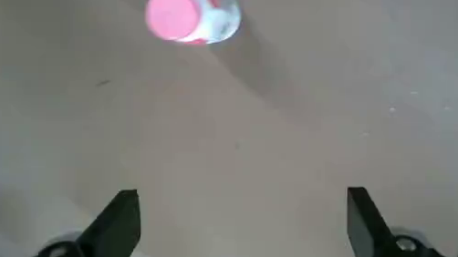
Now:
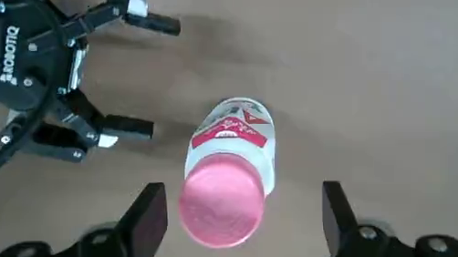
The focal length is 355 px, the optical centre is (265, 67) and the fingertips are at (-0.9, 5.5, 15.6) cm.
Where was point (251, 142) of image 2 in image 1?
out of view
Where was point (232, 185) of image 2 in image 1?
[182, 7]
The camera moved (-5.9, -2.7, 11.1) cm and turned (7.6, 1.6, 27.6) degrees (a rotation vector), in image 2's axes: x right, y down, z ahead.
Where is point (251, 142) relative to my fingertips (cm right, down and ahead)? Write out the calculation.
Same point in image 1: out of view, so can't triangulate
Depth: about 18.6 cm
Right of the camera = (x - centre x) * depth / focal length = (251 - 265) * 18.6 / 355 = -0.7 cm
Down from the camera = (y - centre y) * depth / focal length = (142 - 67) * 18.6 / 355 = 3.9 cm
From the fingertips = (right, down, depth) - fingertips = (-0.7, 3.9, 18.6) - (-0.9, 5.5, 15.6) = (0.2, -1.6, 3.0) cm
If I closed now, would that point be between the fingertips? no
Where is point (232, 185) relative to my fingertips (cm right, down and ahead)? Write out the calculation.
Same point in image 1: (182, 7)
Lens distortion: small
With the camera's turn undone = (182, 7) rotated by (-7.6, -1.6, -27.6) degrees = (165, 100)
Shift in y = 100 - 185 = -85 px
Pixels from centre = 100 - 67 = 33 px
Depth = (focal length * move down - pixels from centre * move ahead) / shift = (355 * (-2.7) - 33 * 11.1) / (-85) = (-958.5 - 366.3) / (-85) = -1324.8 / (-85) = 15.6 cm
Right of the camera = (x - centre x) * depth / focal length = (232 - 265) * 15.6 / 355 = -1.5 cm
Down from the camera = (y - centre y) * depth / focal length = (185 - 67) * 15.6 / 355 = 5.2 cm
From the fingertips = (right, down, depth) - fingertips = (-1.5, 5.2, 15.6) - (-0.9, 5.5, 15.6) = (-0.6, -0.3, 0.0) cm
If I closed now, would that point be between the fingertips? yes
